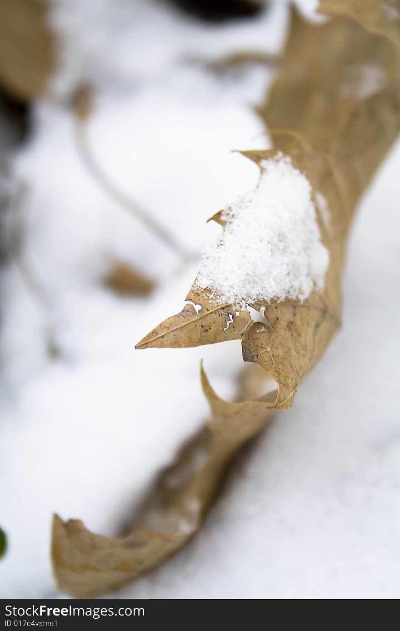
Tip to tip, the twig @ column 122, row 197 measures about 51 millimetres.
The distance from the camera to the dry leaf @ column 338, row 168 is 178 millimetres.
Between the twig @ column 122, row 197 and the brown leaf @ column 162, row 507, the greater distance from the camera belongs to the twig.
